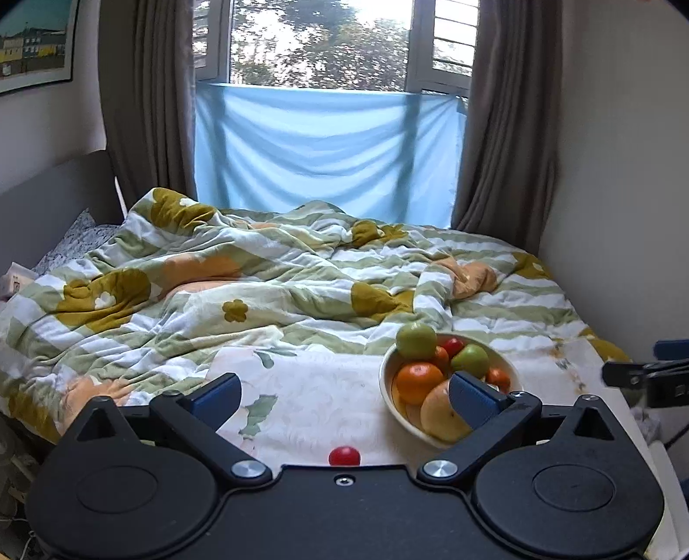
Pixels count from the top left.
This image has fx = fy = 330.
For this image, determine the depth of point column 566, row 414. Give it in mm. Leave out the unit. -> 77
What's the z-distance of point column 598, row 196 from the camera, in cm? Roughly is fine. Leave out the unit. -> 89
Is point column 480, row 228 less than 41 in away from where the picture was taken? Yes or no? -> no
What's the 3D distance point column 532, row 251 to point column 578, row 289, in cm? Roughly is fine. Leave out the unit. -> 38
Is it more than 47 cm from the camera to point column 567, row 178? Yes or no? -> yes
